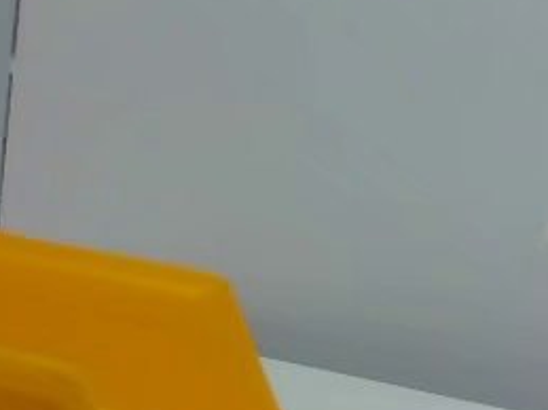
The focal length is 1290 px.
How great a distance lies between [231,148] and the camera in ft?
2.79

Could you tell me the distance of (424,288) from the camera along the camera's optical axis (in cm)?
85.4

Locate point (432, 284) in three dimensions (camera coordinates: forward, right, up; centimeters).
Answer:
(85.3, 10.2, -5.2)

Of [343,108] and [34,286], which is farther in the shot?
[343,108]

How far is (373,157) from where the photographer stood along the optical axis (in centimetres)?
84.2

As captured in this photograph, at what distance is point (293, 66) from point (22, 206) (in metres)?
0.21

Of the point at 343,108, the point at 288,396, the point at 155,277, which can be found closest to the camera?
the point at 155,277

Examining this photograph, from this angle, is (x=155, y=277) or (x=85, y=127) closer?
(x=155, y=277)

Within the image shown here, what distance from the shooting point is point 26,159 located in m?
0.86

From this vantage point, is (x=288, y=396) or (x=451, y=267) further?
(x=451, y=267)

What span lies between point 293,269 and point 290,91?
0.12m

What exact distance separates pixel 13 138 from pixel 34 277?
0.39m

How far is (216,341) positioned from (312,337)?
1.303ft

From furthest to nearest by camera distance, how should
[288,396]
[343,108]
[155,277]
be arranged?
[343,108]
[288,396]
[155,277]

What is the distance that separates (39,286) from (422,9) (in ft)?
1.34

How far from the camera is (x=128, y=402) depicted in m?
0.48

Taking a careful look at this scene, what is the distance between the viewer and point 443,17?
2.702 ft

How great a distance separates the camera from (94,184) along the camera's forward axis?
86.2 centimetres

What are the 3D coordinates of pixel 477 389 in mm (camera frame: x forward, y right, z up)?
(862, 132, -121)

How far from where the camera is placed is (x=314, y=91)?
0.84 m

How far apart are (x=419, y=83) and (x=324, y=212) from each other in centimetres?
10.3

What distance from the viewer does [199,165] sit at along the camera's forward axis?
0.85 m

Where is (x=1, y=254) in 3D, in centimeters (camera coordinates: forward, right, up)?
(49.9, -10.7, -2.0)
